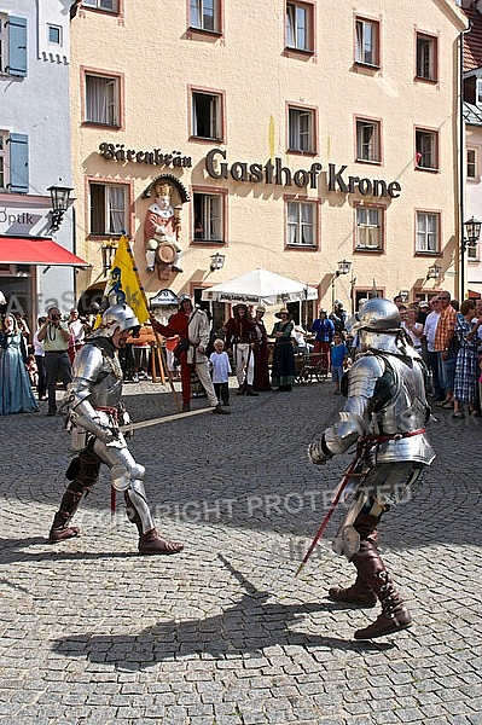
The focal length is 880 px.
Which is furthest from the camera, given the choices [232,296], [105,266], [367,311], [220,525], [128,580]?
[105,266]

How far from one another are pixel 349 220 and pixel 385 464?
23083 mm

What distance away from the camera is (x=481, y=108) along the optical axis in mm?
31625

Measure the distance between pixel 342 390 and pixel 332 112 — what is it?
23.2 m

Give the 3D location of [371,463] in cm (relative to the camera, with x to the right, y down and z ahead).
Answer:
(69, 53, 463)

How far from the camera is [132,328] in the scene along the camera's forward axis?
6.20 metres

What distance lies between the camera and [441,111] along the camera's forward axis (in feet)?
96.8

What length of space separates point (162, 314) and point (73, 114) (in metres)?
5.40

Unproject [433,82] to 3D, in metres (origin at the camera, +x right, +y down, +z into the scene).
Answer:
(6.37, -9.27, 29.17)

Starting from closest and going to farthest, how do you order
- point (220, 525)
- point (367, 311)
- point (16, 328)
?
point (367, 311) → point (220, 525) → point (16, 328)

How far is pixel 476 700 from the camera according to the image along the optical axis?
382 cm

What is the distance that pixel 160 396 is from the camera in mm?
16406

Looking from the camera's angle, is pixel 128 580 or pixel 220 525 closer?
pixel 128 580

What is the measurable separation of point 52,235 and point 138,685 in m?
17.6

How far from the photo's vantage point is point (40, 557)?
6043 mm

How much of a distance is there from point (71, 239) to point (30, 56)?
169 inches

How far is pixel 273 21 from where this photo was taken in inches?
990

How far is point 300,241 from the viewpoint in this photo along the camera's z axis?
25891 millimetres

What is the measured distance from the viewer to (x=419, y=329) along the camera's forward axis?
47.5 ft

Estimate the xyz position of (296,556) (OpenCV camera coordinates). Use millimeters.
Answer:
(381, 1330, 6035)

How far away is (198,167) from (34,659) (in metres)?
20.5

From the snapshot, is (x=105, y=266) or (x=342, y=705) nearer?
(x=342, y=705)
